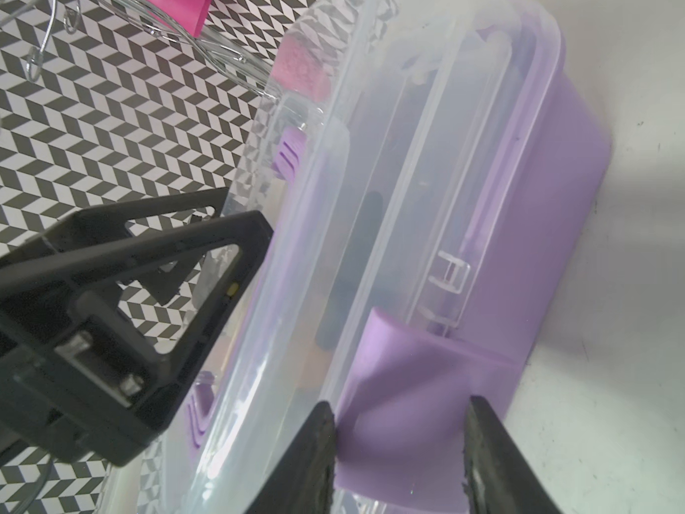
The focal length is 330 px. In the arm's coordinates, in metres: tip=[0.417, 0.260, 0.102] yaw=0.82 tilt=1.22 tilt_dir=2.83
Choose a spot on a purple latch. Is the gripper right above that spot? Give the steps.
Purple latch: at (404, 372)
Going straight down, the gripper lands at: (381, 415)
Error right in the picture ≈ 0.014 m
Error up in the picture ≈ 0.009 m
Picture right, in the arm's axes = (cos(yaw), sin(yaw)) = (cos(0.82), sin(0.82)) = (0.682, 0.731)
Picture up, in the arm's axes = (-sin(yaw), cos(yaw)) = (-0.731, 0.682)
Move = error right · picture right + error up · picture up = 0.014 · (0.682, 0.731) + 0.009 · (-0.731, 0.682) = (0.003, 0.016) m
Goal = tip + move = (0.417, 0.260) + (0.003, 0.016) = (0.420, 0.276) m
Distance to move = √(0.003² + 0.016²) = 0.016 m
Lined up (within 0.02 m)? 0.016 < 0.02, so yes
